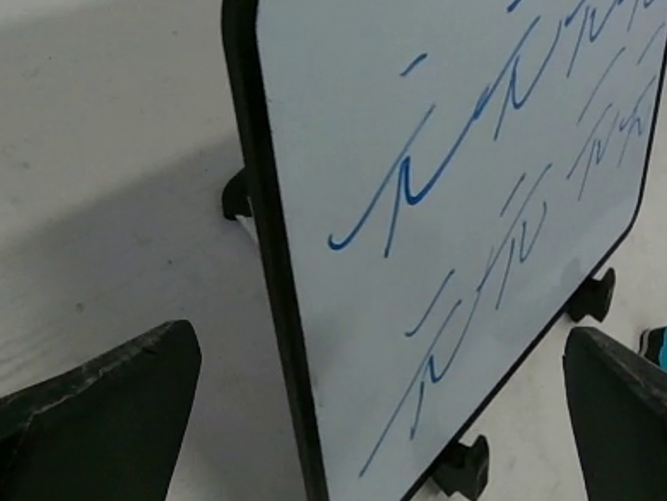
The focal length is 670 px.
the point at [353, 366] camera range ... 20.1 cm
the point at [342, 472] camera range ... 21.6 cm
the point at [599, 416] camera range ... 11.8 cm
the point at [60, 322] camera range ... 23.7 cm
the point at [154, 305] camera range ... 25.6 cm
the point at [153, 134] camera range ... 27.7 cm
